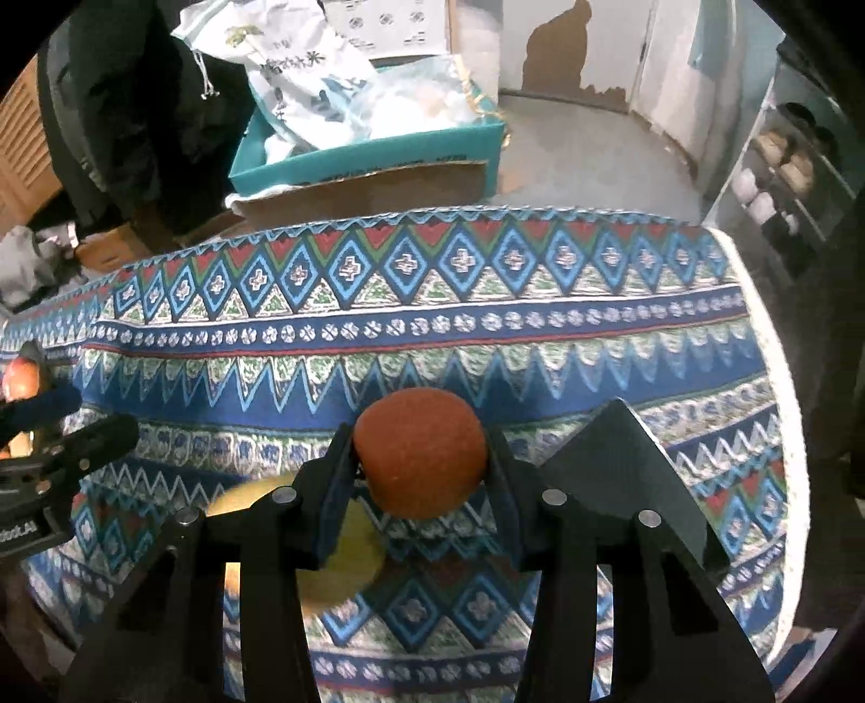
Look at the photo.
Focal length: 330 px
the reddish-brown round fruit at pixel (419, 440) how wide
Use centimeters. 3.8 centimeters
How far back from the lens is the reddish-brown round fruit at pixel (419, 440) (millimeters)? 95 millimeters
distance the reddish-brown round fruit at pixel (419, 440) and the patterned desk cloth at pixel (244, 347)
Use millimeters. 162 millimeters
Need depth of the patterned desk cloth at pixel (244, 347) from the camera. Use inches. 8.0 inches
